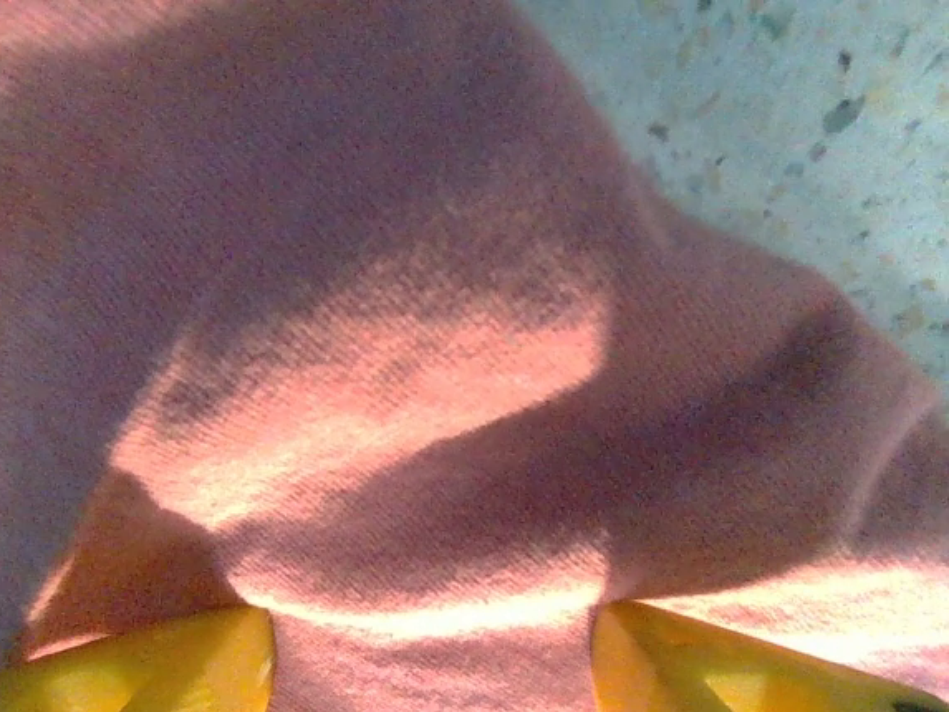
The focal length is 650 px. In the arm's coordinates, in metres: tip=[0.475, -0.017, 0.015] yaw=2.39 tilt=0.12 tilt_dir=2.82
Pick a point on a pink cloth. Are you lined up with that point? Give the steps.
Pink cloth: pixel (386, 381)
Spot straight below the gripper: (427, 633)
Error right in the picture: about -0.005 m
Error up in the picture: about 0.043 m
Picture right, in the arm's axes = (cos(yaw), sin(yaw)) = (cos(2.39), sin(2.39)) = (-0.731, 0.683)
Picture up, in the arm's axes = (-sin(yaw), cos(yaw)) = (-0.683, -0.731)
Move = error right * picture right + error up * picture up = -0.005 * (-0.731, 0.683) + 0.043 * (-0.683, -0.731) = (-0.026, -0.035) m
New position = tip + move = (0.475, -0.017) + (-0.026, -0.035) = (0.449, -0.052) m
Distance to move = sqrt((-0.026)^2 + (-0.035)^2) = 0.044 m
Lined up (within 0.02 m)? 0.044 >= 0.02, so no
